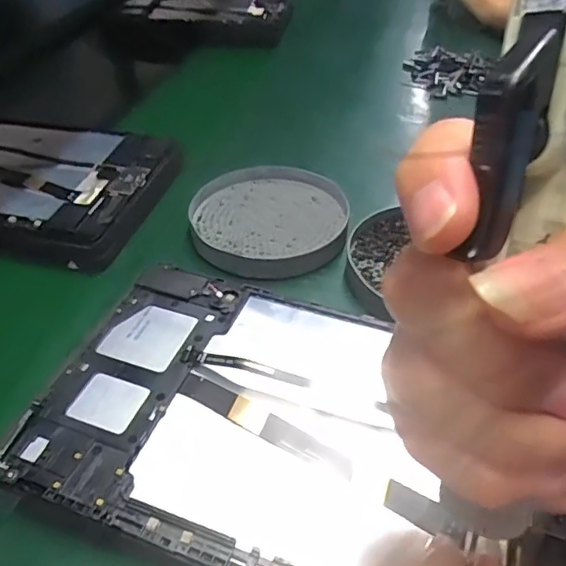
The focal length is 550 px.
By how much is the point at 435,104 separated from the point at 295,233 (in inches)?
10.98

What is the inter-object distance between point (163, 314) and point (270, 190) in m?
0.164

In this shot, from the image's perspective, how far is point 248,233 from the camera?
39.9 cm

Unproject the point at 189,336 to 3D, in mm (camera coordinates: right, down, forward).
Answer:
(-51, 29, 303)

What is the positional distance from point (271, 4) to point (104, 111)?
91.6cm

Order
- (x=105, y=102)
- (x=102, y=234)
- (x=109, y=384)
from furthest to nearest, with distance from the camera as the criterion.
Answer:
(x=105, y=102)
(x=102, y=234)
(x=109, y=384)

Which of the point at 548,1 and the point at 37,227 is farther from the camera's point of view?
the point at 37,227

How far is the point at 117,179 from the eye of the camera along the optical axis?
1.429 ft

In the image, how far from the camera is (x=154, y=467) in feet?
0.804

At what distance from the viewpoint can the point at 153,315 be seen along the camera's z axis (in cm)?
31.6

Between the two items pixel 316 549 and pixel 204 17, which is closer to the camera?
pixel 316 549

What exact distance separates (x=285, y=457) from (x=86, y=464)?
8.8cm

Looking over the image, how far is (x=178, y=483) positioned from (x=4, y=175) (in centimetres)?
32.4

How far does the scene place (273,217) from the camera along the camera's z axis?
1.358 ft

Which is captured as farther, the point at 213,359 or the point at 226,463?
the point at 213,359

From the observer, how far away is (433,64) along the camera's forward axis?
623mm

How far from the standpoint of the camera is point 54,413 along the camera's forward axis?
26.5 cm

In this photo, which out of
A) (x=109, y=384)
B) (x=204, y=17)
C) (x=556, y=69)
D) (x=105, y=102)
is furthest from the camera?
(x=105, y=102)

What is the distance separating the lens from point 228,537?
0.729 ft

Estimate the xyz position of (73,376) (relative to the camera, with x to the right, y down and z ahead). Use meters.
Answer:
(-0.107, 0.048, 0.283)

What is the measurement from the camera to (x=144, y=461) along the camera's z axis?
9.71 inches

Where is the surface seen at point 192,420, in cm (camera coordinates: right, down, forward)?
(-4.3, 6.6, 26.5)

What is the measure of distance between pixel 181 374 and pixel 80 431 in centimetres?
5.4
